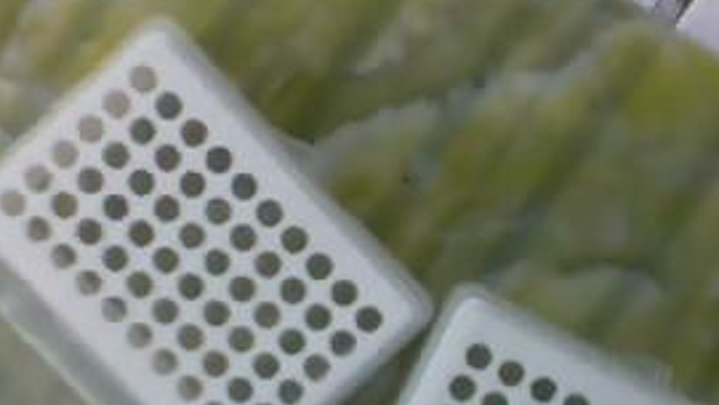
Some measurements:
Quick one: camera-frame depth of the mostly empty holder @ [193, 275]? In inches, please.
approximately 13.9 in
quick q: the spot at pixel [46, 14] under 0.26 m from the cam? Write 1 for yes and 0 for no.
0
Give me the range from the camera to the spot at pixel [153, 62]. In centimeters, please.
approximately 37.3 cm
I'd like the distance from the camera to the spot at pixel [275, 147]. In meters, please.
approximately 0.377 m
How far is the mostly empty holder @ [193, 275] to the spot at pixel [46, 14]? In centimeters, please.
approximately 11.2 cm
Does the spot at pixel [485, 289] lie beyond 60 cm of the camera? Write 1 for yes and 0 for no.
0
